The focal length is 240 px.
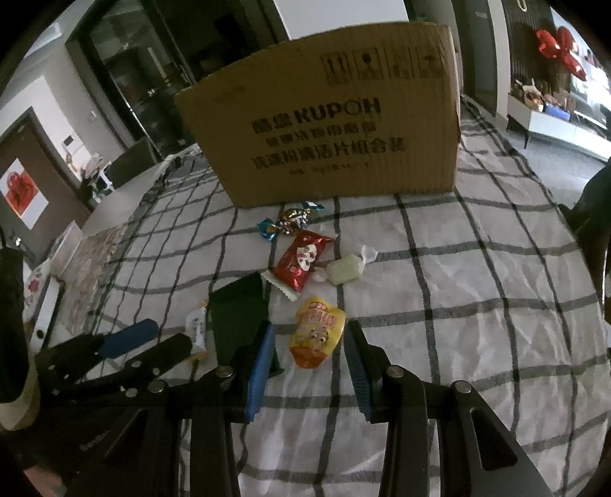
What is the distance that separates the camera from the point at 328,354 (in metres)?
0.130

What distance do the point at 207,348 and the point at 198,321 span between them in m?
0.024

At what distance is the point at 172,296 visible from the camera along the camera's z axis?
8.52 inches

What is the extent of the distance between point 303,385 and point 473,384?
106 millimetres

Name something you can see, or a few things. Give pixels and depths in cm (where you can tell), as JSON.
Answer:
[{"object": "yellow packet", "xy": [316, 332], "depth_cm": 13.6}, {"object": "red packet", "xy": [302, 260], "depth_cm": 17.2}, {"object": "pale green candy", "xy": [346, 270], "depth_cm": 16.6}, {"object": "patterned mat", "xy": [88, 275]}, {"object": "box", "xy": [325, 130], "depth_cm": 16.0}]

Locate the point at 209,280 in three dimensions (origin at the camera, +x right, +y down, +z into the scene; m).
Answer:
(-0.096, 0.017, 0.211)

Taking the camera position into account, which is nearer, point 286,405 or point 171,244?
point 286,405

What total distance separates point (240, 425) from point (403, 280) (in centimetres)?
15.0

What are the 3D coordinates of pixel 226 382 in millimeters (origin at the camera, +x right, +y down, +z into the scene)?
(-29, 42, 72)

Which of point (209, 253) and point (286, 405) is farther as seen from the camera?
point (209, 253)

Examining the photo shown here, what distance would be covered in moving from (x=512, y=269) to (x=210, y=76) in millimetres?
274

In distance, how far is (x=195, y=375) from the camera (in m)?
0.157

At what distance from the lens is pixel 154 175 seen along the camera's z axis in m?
0.540

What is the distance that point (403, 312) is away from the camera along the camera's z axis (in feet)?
0.468

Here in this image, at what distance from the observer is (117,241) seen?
369mm

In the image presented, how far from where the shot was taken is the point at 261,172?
0.675 ft

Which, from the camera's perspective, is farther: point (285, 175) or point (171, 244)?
point (171, 244)

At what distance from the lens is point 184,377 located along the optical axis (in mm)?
158
